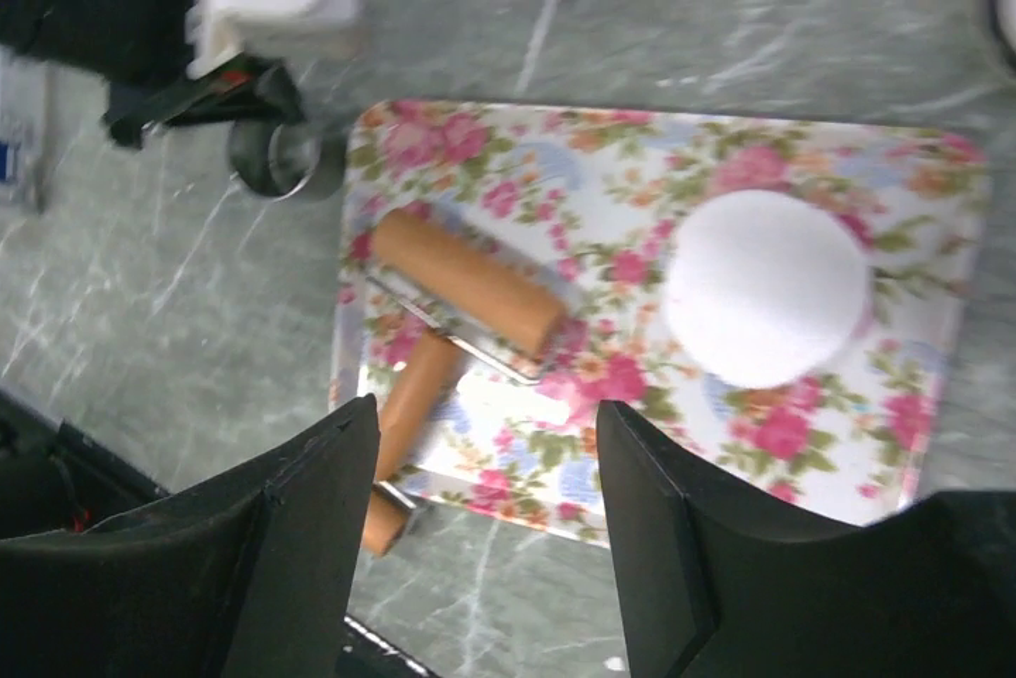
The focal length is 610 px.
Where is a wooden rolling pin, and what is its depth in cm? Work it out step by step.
Position in the image: (419, 250)
Opposite edges: (380, 223), (553, 332)
Span in the image = √((553 − 380)² + (332 − 223)²) = 204 px
True span ≈ 10.7 cm
Depth = focal length × true span / span in the image = 610 × 10.7 / 204 = 32.0 cm
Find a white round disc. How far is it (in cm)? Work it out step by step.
Position in the image: (768, 269)
Opposite edges: (691, 214), (832, 355)
Span in the image = √((832 − 691)² + (355 − 214)²) = 199 px
True span ≈ 8.9 cm
Depth = focal length × true span / span in the image = 610 × 8.9 / 199 = 27.3 cm
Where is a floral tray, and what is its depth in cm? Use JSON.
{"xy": [573, 184], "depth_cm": 31.0}
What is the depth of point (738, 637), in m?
0.060
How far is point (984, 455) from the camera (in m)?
0.267
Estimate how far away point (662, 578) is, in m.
0.083
